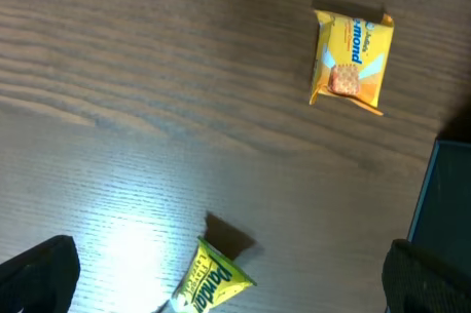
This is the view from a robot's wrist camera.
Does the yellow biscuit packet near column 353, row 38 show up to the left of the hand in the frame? No.
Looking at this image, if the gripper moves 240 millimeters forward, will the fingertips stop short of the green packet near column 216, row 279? No.
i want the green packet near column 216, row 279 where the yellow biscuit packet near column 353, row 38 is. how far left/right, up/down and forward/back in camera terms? Right 100 millimeters, up 179 millimeters, back 6 millimeters.
